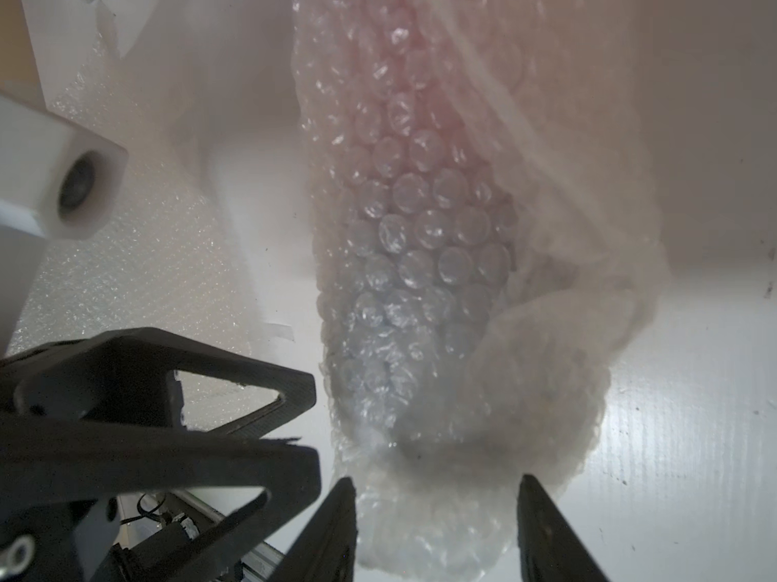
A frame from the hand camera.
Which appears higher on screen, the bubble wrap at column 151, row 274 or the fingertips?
the bubble wrap at column 151, row 274
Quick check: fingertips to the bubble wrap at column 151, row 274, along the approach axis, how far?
27.3cm
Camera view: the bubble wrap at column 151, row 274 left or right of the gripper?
left
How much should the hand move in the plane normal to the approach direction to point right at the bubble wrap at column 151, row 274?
left 29.4cm, down 4.9cm
